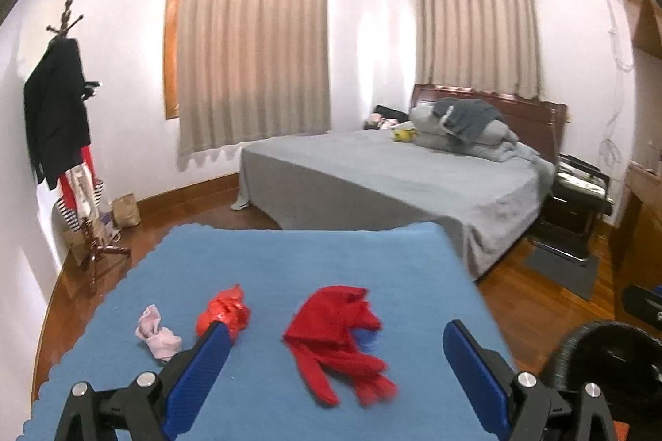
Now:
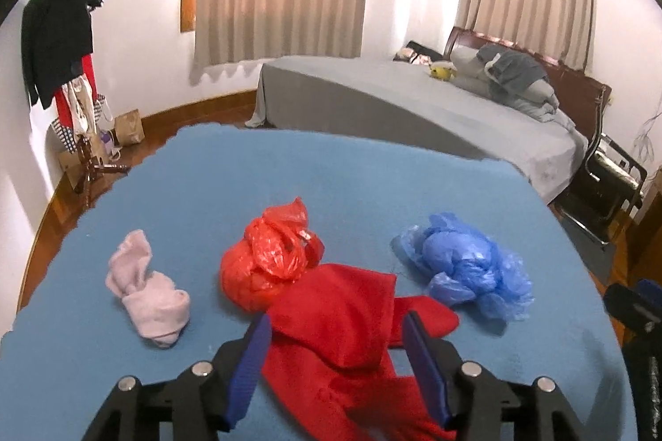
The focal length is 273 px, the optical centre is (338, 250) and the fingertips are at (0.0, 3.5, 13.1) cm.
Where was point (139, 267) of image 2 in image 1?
[154, 324]
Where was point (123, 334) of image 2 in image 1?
[144, 360]
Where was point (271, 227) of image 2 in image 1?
[219, 302]
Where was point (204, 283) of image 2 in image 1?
[189, 332]
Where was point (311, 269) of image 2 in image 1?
[241, 324]
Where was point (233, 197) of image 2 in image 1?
[207, 284]
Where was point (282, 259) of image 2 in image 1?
[224, 318]
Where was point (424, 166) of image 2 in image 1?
[342, 246]
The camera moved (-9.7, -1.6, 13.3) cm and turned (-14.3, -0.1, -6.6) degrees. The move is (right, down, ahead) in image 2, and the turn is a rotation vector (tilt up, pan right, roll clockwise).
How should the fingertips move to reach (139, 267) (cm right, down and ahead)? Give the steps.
Match in image 1: (154, 324)
Lens distortion: too large to triangulate
Depth by eye ≈ 13.8 cm
Right of the camera ≈ -12.6 cm
Down from the camera ≈ 1.1 cm
Offset = (right, down, depth) - fingertips = (-12.6, 1.1, 13.8) - (0.0, 3.5, 13.1) = (-12.6, -2.4, 0.7) cm
Is that point where the fingertips would close? no
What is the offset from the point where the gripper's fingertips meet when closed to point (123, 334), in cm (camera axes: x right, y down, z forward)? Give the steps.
Match in image 1: (144, 360)
Lens distortion: too large to triangulate
Depth by eye ≈ 13.7 cm
Right of the camera ≈ -14.7 cm
Down from the camera ≈ 5.8 cm
Offset = (right, down, depth) - fingertips = (-14.7, 5.8, 13.7) - (0.0, 3.5, 13.1) = (-14.7, 2.3, 0.6) cm
Is that point where the fingertips would close? no
